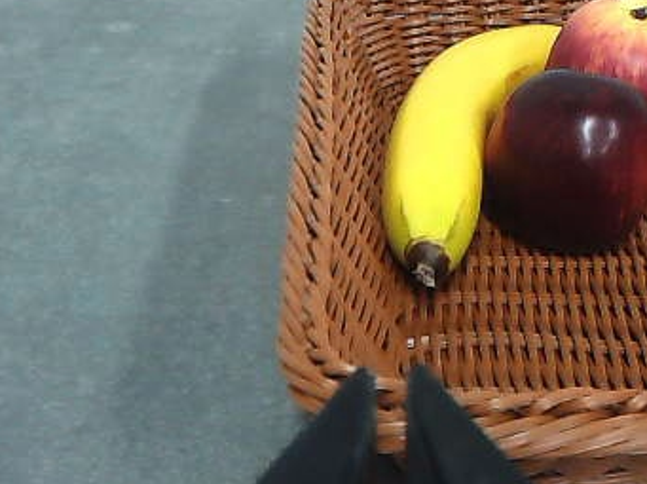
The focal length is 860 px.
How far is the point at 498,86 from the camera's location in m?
0.36

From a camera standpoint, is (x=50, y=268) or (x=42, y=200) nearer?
(x=50, y=268)

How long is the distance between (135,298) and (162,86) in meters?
0.18

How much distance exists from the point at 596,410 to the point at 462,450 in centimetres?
11.1

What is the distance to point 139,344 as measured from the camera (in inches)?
11.97

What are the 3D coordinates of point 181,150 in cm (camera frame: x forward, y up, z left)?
(41.1, 4.3, 6.7)

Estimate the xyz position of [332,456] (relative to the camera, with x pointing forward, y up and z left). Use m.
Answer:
(0.097, -0.023, -0.001)

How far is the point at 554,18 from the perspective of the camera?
0.42m

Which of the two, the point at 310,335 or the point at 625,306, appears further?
the point at 625,306

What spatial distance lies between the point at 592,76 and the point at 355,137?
9.2 cm

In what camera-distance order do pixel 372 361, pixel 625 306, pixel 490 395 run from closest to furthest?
1. pixel 490 395
2. pixel 372 361
3. pixel 625 306

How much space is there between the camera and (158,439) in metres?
0.27

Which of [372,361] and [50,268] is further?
[50,268]

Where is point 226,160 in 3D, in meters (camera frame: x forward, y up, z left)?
(0.404, 0.038, 0.045)

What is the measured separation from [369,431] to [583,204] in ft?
0.70

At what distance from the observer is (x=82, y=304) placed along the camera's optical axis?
322mm

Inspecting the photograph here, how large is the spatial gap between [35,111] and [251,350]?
21.7 cm

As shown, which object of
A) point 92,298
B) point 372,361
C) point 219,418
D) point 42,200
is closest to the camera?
point 372,361

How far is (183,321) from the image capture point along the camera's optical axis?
0.31 meters

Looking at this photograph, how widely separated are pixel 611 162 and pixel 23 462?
0.687 feet

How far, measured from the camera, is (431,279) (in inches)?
10.97

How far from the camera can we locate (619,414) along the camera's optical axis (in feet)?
0.64

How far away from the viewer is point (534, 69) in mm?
373
